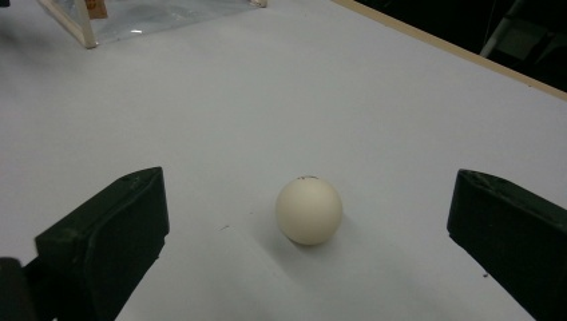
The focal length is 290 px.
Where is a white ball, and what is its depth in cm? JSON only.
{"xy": [308, 203], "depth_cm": 15.6}
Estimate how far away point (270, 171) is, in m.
0.214
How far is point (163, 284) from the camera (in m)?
0.153
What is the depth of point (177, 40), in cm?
33.4
